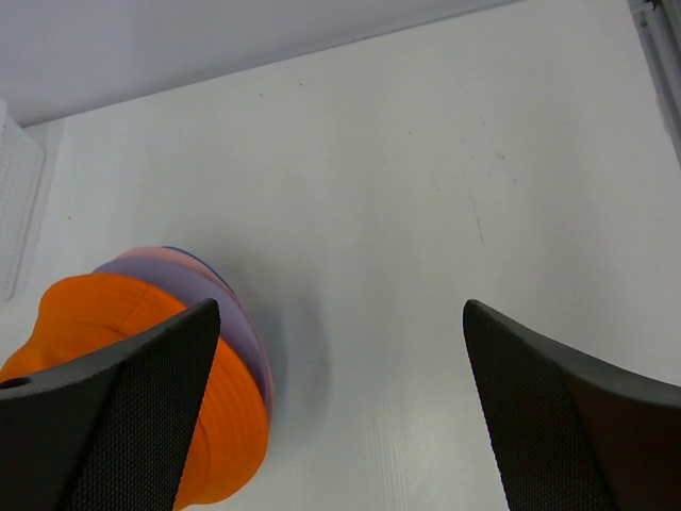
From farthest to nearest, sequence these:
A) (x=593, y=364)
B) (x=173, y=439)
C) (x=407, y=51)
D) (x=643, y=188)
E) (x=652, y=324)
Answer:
1. (x=407, y=51)
2. (x=643, y=188)
3. (x=652, y=324)
4. (x=173, y=439)
5. (x=593, y=364)

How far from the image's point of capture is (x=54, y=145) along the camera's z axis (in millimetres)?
739

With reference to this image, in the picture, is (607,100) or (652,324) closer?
(652,324)

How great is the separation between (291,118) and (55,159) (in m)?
0.45

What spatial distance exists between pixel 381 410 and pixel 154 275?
273 mm

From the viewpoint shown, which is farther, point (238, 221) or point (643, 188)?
point (238, 221)

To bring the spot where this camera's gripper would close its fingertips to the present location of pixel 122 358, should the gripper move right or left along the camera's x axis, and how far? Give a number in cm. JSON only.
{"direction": "left", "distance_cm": 4.8}

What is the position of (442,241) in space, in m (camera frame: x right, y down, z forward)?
(0.114, -0.020, 0.493)

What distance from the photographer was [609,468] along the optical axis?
0.07 meters

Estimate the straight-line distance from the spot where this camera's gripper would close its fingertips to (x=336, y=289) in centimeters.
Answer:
36.3

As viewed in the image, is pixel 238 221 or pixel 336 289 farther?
pixel 238 221

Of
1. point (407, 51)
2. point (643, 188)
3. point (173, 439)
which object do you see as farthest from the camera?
point (407, 51)

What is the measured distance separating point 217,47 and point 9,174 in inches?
15.20

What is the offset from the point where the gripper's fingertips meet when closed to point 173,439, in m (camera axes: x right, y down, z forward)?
(-0.045, 0.032, -0.039)

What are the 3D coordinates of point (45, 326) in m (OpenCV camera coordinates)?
(-0.249, 0.056, 0.341)

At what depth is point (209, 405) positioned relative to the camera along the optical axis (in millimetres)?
315

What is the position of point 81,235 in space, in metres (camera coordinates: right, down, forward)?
(-0.422, -0.036, 0.658)

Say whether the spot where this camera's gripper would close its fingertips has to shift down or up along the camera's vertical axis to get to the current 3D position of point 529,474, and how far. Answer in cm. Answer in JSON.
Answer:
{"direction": "down", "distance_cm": 3.4}

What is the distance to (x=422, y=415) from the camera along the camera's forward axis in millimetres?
444

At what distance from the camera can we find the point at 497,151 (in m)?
0.51

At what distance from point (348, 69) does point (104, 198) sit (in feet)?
1.43

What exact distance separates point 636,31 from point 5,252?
0.95 meters

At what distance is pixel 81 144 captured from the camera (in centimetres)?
72.1

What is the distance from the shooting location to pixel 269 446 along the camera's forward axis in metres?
0.48

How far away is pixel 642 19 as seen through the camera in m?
0.52

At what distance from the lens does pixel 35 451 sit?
0.06 meters

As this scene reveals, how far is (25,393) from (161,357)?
0.04m
